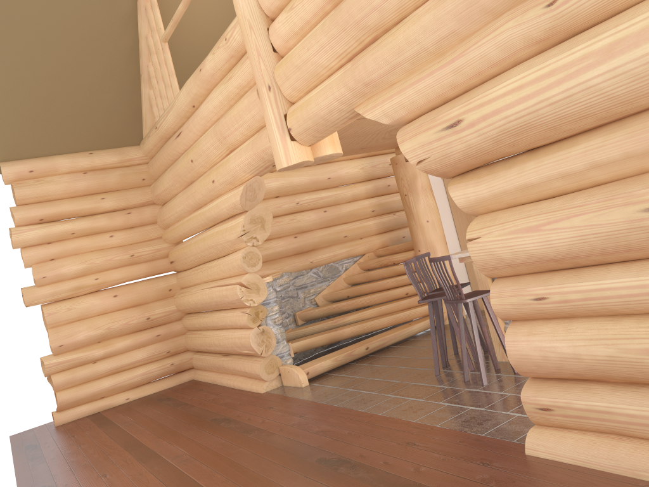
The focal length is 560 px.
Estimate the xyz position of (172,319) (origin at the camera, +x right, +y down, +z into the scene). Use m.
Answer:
(-2.76, 1.37, 10.18)

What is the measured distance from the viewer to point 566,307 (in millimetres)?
3383

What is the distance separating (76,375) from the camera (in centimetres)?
929

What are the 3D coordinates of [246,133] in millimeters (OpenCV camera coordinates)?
(-932, -1309, 6693)

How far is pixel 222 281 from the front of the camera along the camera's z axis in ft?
27.2

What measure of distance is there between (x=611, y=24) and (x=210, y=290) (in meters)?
6.69

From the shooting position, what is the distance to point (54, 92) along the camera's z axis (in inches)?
358

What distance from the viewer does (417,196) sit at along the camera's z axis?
9295 millimetres

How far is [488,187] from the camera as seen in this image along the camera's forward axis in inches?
149

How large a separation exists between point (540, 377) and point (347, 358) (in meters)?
4.34

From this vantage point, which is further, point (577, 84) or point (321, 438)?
point (321, 438)

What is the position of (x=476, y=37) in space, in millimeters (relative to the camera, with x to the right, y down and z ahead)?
(973, -1312, 3587)

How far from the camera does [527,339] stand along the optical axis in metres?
3.66

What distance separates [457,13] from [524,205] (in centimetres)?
131

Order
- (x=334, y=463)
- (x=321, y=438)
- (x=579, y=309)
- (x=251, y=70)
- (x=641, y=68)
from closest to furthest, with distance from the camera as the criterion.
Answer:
(x=641, y=68) → (x=579, y=309) → (x=334, y=463) → (x=321, y=438) → (x=251, y=70)

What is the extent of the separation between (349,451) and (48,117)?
24.9 ft

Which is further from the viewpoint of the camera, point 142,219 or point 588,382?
point 142,219

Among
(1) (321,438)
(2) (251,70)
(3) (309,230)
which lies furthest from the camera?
(3) (309,230)

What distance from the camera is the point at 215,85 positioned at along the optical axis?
7346mm

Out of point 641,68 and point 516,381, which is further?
point 516,381

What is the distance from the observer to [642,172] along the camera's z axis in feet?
9.84

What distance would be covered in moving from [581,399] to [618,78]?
189 cm

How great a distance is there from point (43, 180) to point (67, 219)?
75cm
